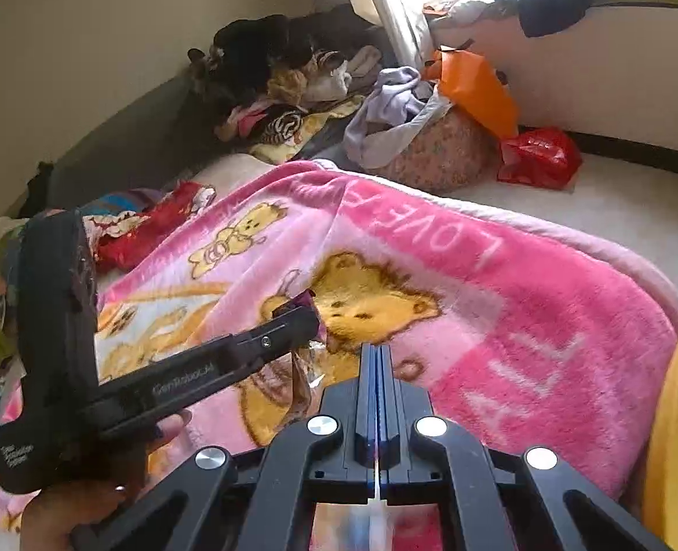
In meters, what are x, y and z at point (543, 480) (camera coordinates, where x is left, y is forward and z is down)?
(-0.041, 0.056, 0.043)

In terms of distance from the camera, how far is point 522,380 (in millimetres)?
197

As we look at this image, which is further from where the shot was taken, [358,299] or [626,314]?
[358,299]

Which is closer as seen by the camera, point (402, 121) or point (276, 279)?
point (276, 279)

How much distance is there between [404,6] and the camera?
1350 mm

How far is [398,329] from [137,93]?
7.813 ft

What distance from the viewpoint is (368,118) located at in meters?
1.37

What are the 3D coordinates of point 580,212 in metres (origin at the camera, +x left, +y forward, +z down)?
(-0.795, 0.970, -0.207)

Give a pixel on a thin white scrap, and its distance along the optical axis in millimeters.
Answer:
(372, 524), 167 millimeters

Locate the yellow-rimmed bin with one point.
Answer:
(667, 408)

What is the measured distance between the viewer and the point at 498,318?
0.798 feet

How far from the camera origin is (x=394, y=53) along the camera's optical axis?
1.51 m

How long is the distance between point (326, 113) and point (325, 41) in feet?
1.28

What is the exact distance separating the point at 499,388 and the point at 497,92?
4.511 feet

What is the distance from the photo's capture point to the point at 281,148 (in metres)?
1.56

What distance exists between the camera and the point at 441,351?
0.806 feet

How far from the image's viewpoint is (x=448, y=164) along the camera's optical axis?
1.32 metres

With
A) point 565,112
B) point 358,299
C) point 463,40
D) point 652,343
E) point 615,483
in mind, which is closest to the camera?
point 615,483

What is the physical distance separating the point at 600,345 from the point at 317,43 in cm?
177.5
